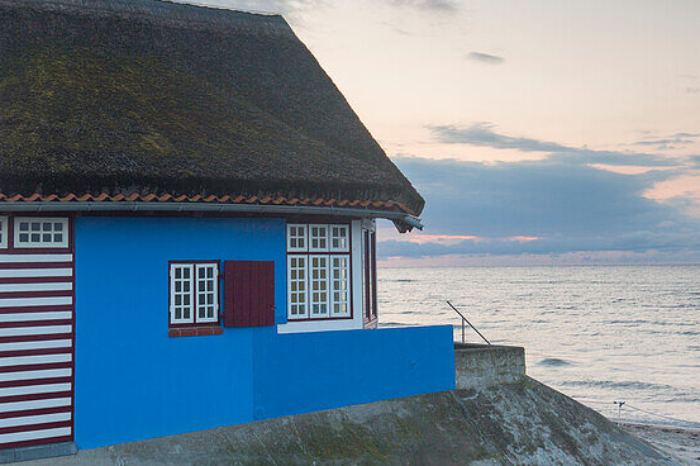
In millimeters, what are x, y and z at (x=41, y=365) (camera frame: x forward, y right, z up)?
(11765, -4242, -1811)

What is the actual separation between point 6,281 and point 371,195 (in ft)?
20.2

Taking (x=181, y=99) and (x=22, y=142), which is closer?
(x=22, y=142)

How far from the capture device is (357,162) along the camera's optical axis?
15624 millimetres

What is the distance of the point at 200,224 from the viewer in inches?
527

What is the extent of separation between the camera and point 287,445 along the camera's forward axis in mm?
13701

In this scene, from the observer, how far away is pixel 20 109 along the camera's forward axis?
12530mm

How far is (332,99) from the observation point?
1790cm

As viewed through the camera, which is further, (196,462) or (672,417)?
(672,417)

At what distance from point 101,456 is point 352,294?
17.6ft

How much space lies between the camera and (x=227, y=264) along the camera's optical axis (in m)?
13.6

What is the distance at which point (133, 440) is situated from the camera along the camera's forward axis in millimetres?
12583

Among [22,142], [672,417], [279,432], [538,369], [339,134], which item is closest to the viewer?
[22,142]

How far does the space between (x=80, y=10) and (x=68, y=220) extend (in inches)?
239

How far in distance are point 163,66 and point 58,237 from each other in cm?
531

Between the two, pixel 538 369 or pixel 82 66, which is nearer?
pixel 82 66

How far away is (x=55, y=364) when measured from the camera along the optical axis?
38.9 feet

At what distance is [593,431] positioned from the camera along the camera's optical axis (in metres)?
17.3

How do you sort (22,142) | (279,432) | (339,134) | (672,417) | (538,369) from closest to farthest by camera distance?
(22,142), (279,432), (339,134), (672,417), (538,369)

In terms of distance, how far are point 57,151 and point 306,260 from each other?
4.92 metres

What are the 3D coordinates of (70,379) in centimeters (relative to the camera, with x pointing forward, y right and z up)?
(1199, -391, -203)

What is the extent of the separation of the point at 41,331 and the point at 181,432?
8.88ft

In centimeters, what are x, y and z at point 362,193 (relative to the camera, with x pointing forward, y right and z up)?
(1471, 19, 68)
